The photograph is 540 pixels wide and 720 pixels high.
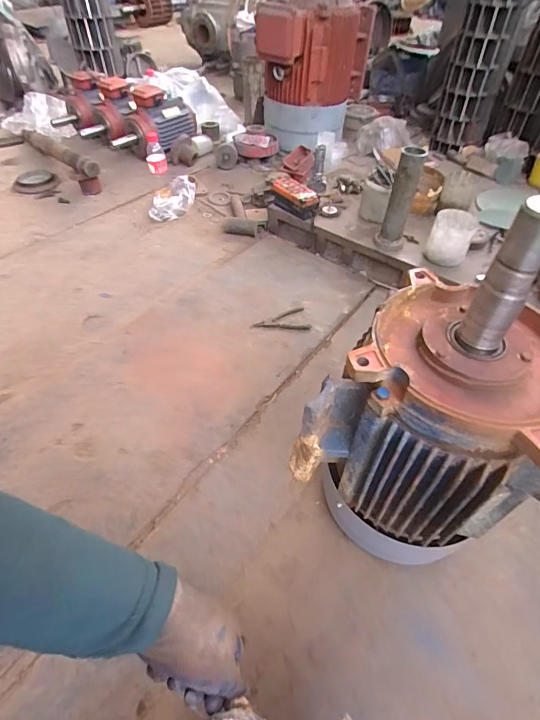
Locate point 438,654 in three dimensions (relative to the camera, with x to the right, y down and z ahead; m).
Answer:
(0.236, 0.412, 0.553)

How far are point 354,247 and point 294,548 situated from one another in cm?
84.0

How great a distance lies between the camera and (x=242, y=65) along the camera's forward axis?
6.823ft

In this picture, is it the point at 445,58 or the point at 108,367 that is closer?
the point at 108,367

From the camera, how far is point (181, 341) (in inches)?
36.89

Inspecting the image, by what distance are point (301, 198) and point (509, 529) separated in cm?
96.5

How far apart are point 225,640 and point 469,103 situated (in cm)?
201.7

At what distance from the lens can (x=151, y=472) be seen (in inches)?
28.10

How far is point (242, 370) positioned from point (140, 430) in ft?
0.809

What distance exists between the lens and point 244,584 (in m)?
0.600

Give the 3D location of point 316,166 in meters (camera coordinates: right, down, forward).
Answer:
(0.151, -0.627, 1.283)

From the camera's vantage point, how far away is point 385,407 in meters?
0.406

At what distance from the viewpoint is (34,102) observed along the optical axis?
170.6 centimetres

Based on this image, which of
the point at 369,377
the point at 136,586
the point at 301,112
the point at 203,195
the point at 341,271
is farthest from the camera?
the point at 301,112

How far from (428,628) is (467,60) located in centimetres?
195.8

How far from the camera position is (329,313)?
102.7 cm

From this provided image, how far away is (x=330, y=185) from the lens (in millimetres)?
1375

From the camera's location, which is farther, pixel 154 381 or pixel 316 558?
pixel 154 381

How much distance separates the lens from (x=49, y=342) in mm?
936

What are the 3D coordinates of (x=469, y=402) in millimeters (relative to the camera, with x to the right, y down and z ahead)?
(198, 42, 392)

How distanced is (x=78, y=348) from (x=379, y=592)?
780 mm

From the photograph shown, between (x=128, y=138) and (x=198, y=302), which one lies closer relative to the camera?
(x=198, y=302)

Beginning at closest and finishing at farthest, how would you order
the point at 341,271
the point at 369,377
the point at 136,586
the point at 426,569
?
the point at 136,586 < the point at 369,377 < the point at 426,569 < the point at 341,271
